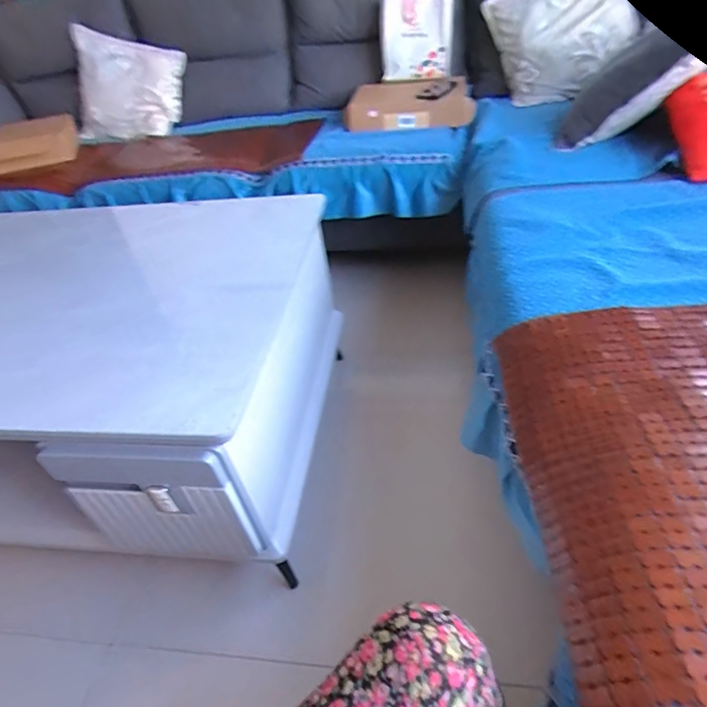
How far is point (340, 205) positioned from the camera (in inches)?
58.01

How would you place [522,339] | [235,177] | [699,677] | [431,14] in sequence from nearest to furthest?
1. [699,677]
2. [522,339]
3. [235,177]
4. [431,14]

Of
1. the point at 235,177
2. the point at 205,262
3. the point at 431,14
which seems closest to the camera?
the point at 205,262

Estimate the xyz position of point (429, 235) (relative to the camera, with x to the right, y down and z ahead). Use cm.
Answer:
(26.6, -41.2, 168.1)

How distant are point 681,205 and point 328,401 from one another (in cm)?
95.1

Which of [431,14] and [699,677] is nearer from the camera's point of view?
[699,677]

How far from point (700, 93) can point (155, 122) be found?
190.5 centimetres

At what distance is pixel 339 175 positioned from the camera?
1438mm

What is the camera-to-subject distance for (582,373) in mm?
652

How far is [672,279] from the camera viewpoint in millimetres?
760

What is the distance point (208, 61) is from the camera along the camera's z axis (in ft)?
6.22

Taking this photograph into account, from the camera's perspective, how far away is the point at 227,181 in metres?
1.48

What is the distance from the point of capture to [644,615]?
42.3cm

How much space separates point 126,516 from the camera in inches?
29.80

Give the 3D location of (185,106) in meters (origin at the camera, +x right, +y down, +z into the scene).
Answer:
(-0.703, -1.037, 2.022)

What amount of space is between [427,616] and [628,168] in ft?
3.59

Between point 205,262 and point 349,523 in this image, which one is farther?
point 349,523

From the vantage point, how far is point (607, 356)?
26.09 inches

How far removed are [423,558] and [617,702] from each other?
110.0cm

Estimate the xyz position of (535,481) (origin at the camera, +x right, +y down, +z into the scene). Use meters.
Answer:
(0.222, 0.156, 0.589)

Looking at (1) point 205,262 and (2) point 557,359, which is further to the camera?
(1) point 205,262

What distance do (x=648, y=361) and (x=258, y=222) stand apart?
30.21 inches

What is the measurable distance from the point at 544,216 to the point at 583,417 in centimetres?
52.0
